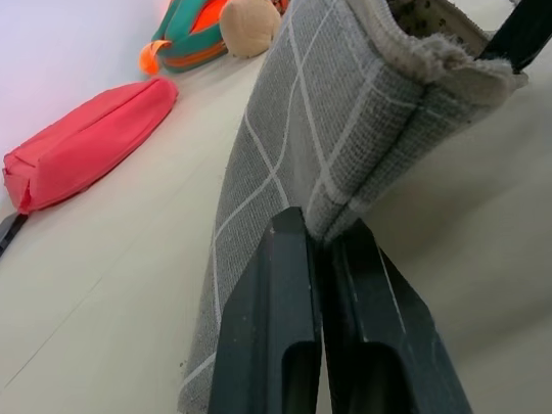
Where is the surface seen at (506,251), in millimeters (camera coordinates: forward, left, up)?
(139, -81, -16)

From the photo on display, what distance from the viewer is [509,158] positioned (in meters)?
0.170

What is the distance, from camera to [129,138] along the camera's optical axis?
45.7cm

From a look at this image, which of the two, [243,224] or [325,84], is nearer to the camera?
[325,84]

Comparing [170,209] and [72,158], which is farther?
[72,158]

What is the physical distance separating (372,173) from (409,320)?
0.024 m

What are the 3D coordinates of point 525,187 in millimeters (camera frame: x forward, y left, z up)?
(155, -98, 8)

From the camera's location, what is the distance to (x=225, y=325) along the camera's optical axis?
6.4cm

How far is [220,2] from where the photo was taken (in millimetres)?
587

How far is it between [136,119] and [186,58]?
6.71 inches

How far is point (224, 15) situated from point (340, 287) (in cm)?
48.3

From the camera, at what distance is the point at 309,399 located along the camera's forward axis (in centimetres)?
6.4

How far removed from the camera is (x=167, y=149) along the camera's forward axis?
16.28 inches

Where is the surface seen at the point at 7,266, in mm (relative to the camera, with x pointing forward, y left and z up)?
(390, 262, -58)

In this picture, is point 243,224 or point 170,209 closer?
point 243,224

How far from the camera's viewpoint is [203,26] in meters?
0.573

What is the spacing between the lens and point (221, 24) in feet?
1.590

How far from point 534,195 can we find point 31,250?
414 mm

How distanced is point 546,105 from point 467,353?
0.131 metres

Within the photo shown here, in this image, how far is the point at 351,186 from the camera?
0.222 ft

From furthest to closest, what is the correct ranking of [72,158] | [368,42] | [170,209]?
[72,158], [170,209], [368,42]

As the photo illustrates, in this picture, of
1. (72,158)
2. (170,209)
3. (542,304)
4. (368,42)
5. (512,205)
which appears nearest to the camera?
(368,42)

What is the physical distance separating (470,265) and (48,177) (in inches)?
16.70
